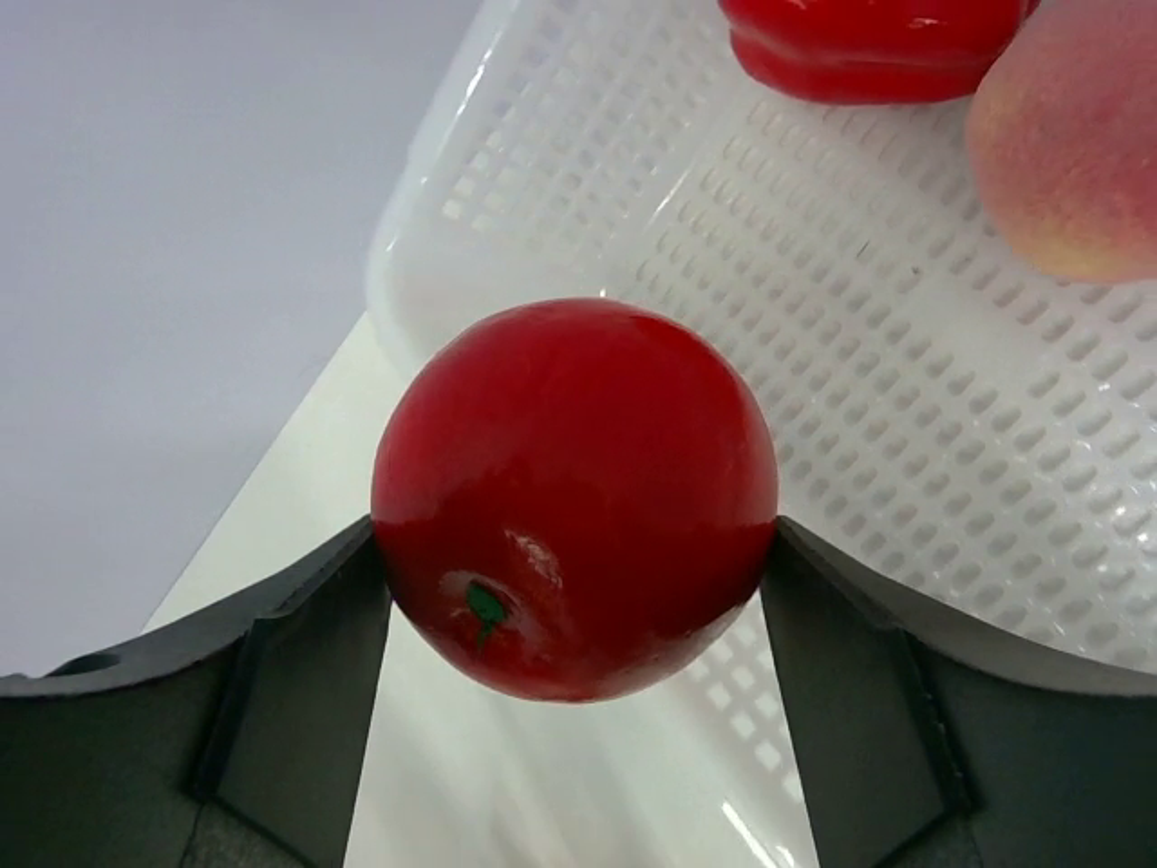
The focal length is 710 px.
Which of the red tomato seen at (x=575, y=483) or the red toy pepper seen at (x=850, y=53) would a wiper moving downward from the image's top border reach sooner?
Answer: the red toy pepper
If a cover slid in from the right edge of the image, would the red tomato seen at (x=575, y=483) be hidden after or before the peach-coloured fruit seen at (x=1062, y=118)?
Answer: after
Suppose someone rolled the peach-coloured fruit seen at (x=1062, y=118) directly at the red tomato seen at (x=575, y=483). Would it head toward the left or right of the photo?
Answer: left
